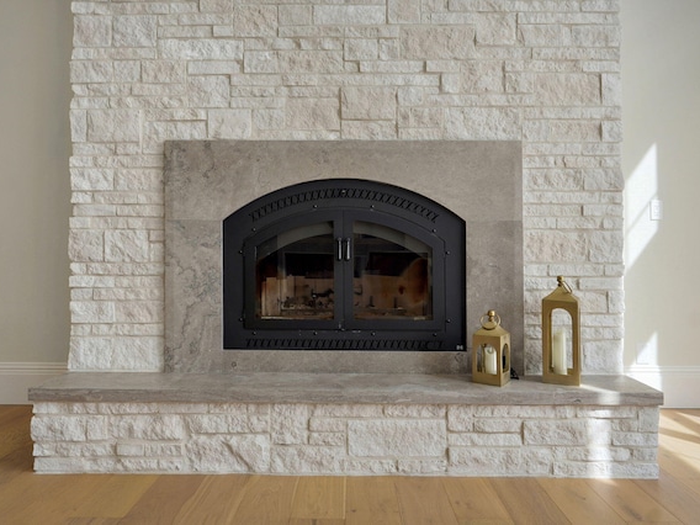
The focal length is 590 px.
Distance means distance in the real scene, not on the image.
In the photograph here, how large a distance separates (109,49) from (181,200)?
0.76 meters

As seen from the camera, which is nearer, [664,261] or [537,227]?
[537,227]

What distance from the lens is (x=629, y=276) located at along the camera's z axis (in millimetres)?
3130

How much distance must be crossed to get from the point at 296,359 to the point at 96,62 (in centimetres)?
161

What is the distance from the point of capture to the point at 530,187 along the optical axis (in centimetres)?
261

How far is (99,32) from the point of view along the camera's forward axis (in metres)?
2.63

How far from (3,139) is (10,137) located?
43 mm

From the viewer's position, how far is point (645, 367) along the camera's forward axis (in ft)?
10.3

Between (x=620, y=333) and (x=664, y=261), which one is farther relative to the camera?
(x=664, y=261)

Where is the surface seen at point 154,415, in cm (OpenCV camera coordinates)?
(-76, 60, 227)

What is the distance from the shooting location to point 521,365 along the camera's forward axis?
2571 mm

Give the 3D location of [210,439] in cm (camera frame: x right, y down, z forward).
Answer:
(-54, 69, 226)

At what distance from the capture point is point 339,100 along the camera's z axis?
2619mm

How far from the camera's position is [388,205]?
2.64 m

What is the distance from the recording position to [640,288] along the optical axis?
10.3 ft

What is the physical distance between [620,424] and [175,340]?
73.4 inches

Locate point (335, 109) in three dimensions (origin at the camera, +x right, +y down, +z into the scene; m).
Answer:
(-0.06, -0.69, 2.62)

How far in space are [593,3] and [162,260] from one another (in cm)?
223

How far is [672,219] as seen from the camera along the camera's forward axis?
123 inches

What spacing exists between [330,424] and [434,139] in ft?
4.28

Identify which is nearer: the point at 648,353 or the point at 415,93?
the point at 415,93
